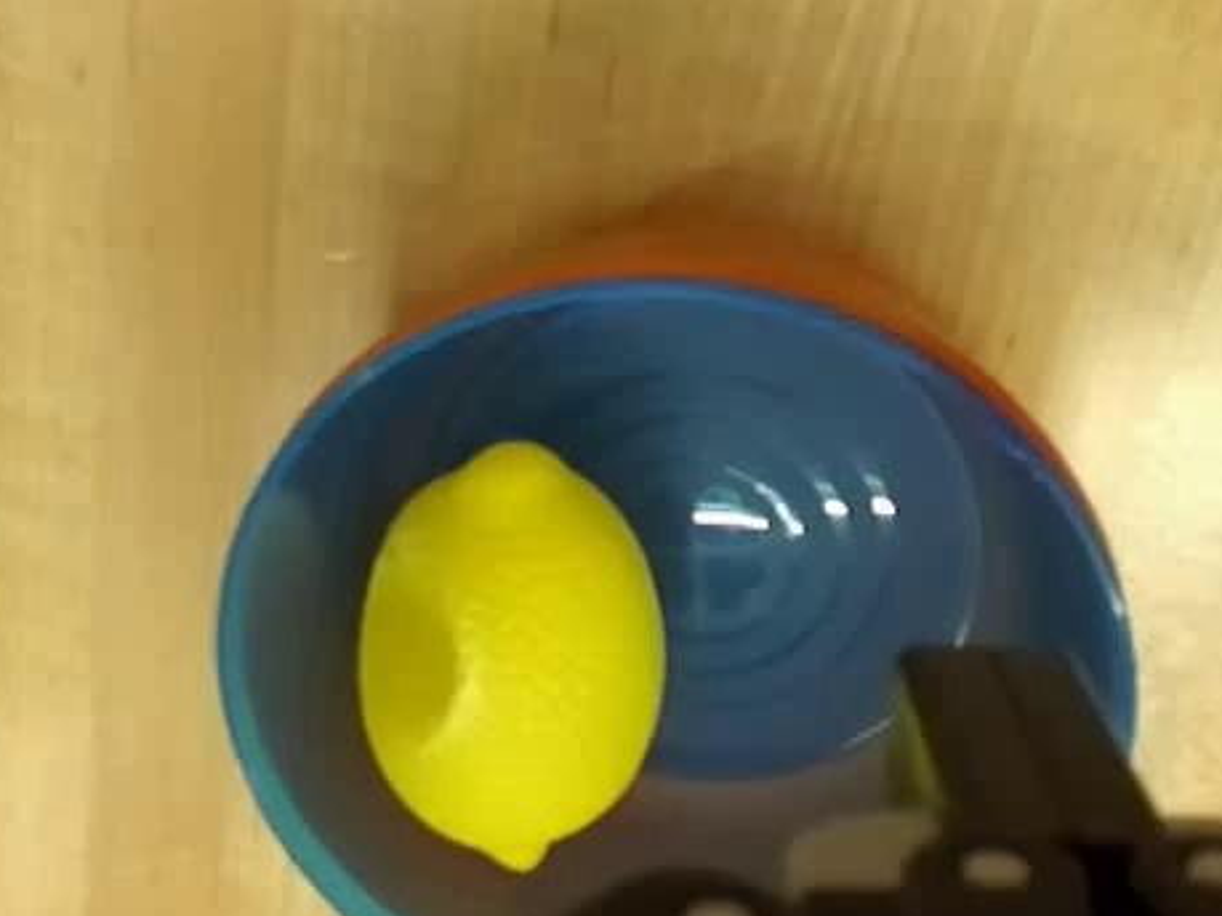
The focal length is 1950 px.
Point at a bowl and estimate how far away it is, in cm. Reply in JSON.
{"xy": [778, 517], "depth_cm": 28.9}
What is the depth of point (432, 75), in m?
0.275
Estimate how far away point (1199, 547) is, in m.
0.292
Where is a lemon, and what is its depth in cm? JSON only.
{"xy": [512, 656], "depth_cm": 25.9}
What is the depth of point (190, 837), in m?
0.349
